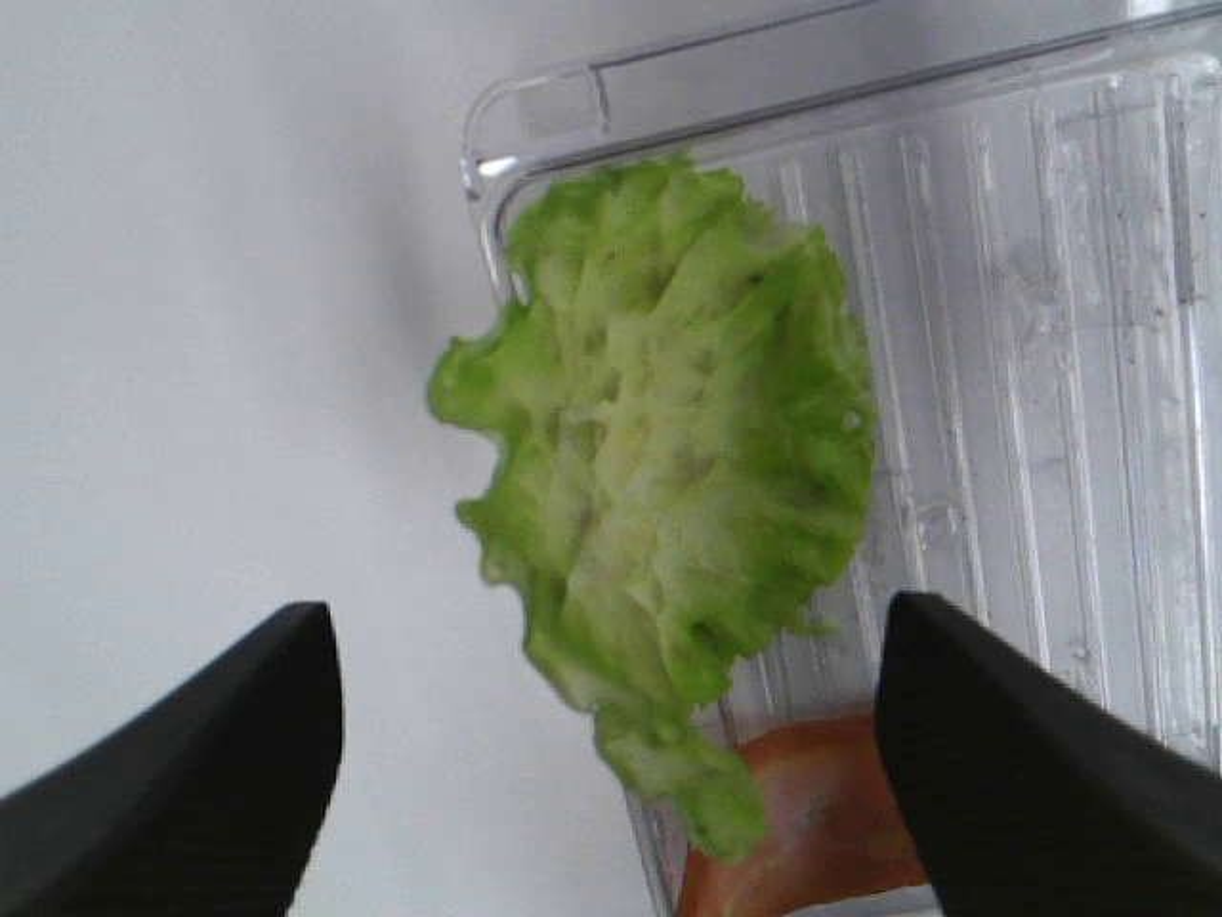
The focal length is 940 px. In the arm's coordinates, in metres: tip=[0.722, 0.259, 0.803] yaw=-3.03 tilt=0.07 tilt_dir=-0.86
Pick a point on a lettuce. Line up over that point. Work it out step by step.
Lettuce: at (673, 400)
Spot straight below the gripper: (606, 664)
Offset right in the image ≈ 0.009 m
Offset up in the image ≈ 0.021 m
Image right, in the arm's axes = (cos(yaw), sin(yaw)) = (cos(-3.03), sin(-3.03)) = (-0.994, -0.111)
Image up, in the arm's axes = (-sin(yaw), cos(yaw)) = (0.111, -0.994)
Move = offset right × image right + offset up × image up = 0.009 × (-0.994, -0.111) + 0.021 × (0.111, -0.994) = (-0.007, -0.022) m
Goal = tip + move = (0.722, 0.259) + (-0.007, -0.022) = (0.715, 0.237) m
Length of the move = √((-0.007)² + (-0.022)²) = 0.023 m
Lined up already (within 0.02 m)? 0.023 ≥ 0.02, so no
